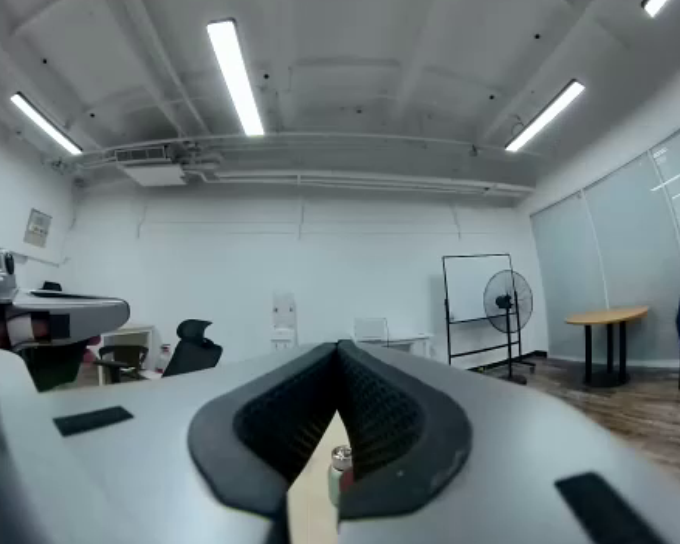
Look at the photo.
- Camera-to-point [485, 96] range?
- roughly 2.33 m
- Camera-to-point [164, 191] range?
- roughly 3.03 m
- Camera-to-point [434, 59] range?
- roughly 1.90 m
